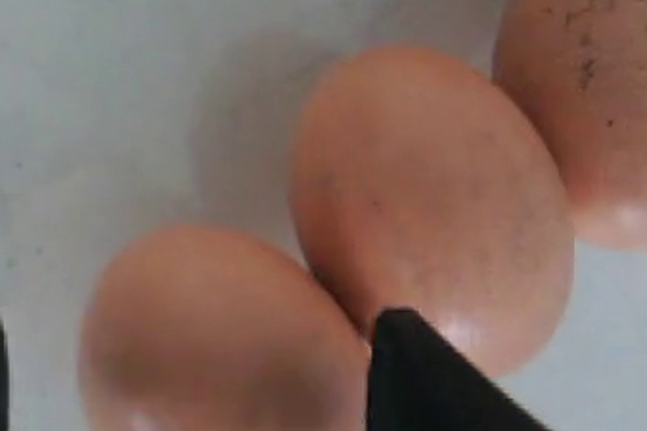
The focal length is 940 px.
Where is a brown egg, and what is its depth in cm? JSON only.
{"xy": [429, 209], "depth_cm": 13.7}
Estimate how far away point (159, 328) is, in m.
0.130
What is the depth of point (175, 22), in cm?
16.5
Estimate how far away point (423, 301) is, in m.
0.139
